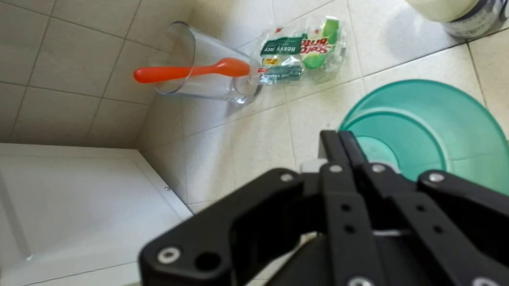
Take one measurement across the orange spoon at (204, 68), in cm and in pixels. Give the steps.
Physical size ≈ 14.2 cm
Endpoints: (133, 74), (249, 65)
Size in pixels = √((249 - 133)² + (74 - 65)²) = 116 px
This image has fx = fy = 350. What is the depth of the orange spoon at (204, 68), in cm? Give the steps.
Distance = focal length × physical size / size in pixels = 350 × 14.2 / 116 = 42.8 cm
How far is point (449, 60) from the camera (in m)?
0.347
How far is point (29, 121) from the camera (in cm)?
53.6
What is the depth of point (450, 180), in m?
0.120
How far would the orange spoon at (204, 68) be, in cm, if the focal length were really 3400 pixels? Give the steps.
Distance = focal length × physical size / size in pixels = 3400 × 14.2 / 116 = 416.2 cm
